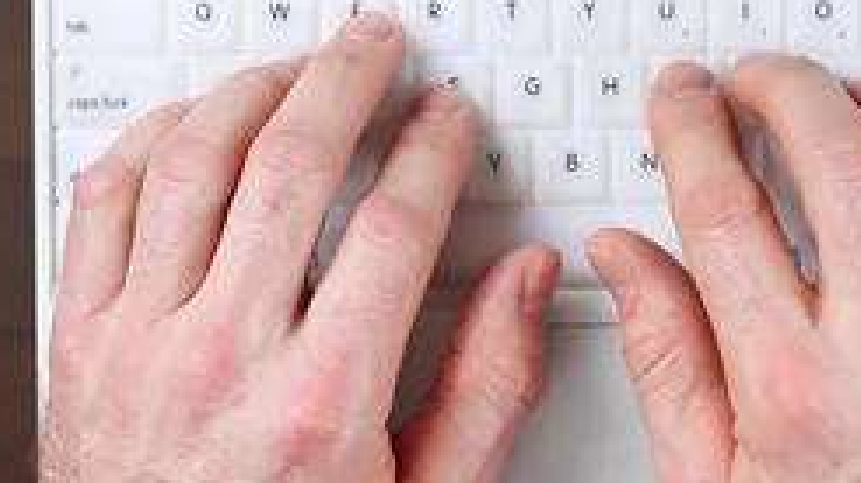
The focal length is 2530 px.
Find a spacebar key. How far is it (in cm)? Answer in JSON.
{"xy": [544, 225], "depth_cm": 61.2}
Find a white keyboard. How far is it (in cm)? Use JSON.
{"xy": [628, 12], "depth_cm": 61.3}
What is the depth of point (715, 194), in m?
0.581
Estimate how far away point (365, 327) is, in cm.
57.9
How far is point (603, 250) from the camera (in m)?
0.595
